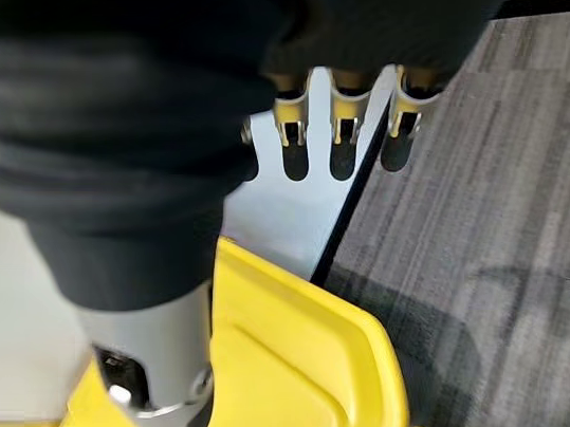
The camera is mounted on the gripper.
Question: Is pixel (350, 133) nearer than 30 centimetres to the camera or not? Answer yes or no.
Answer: Yes.

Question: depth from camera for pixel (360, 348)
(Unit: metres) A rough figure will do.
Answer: Depth: 0.23 metres.

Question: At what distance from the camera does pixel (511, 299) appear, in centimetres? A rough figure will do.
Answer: I'd say 55 centimetres.

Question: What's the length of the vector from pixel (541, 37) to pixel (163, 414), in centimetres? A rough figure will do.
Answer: Around 96 centimetres, point to point.

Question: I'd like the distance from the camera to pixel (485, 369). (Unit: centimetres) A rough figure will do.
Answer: 52 centimetres or so.

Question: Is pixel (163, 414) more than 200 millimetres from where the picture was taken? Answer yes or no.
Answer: No.

